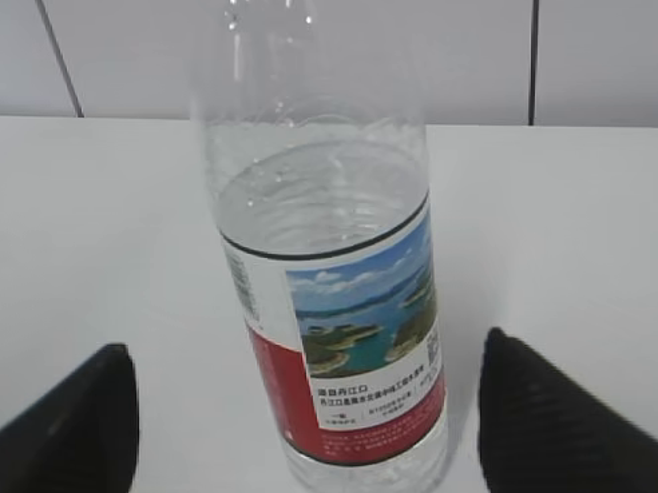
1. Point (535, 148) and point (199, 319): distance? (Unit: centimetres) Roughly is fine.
Just about 25 cm.
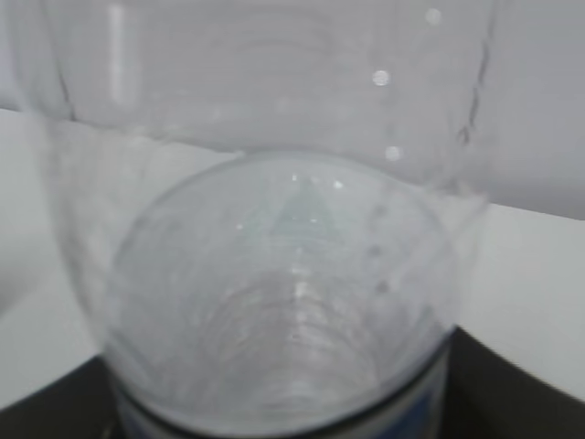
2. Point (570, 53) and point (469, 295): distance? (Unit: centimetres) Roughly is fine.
Just about 18 cm.
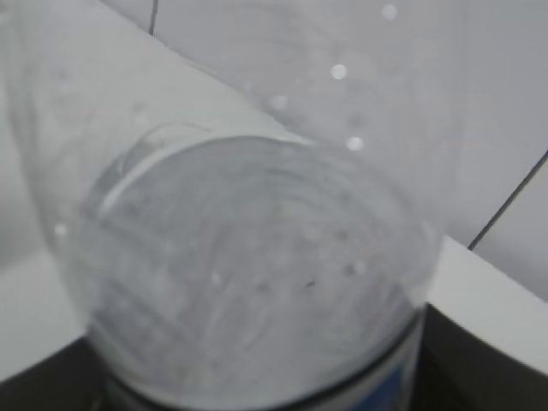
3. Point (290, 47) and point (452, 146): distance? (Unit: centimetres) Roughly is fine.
Just about 18 cm.
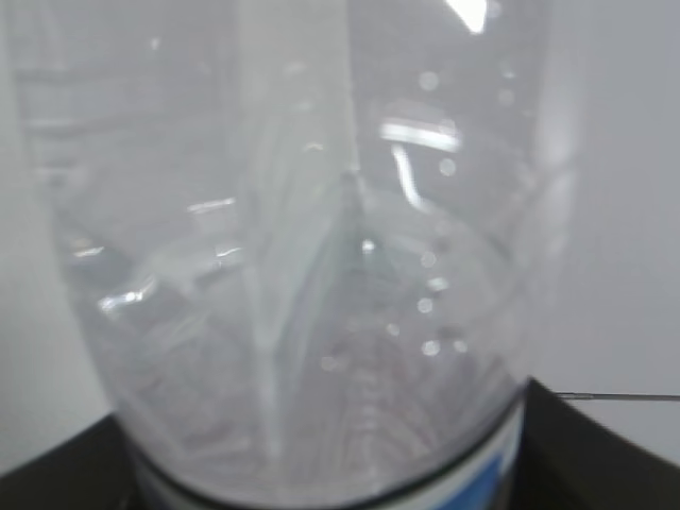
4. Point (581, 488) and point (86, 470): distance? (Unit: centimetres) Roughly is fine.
Just about 6 cm.
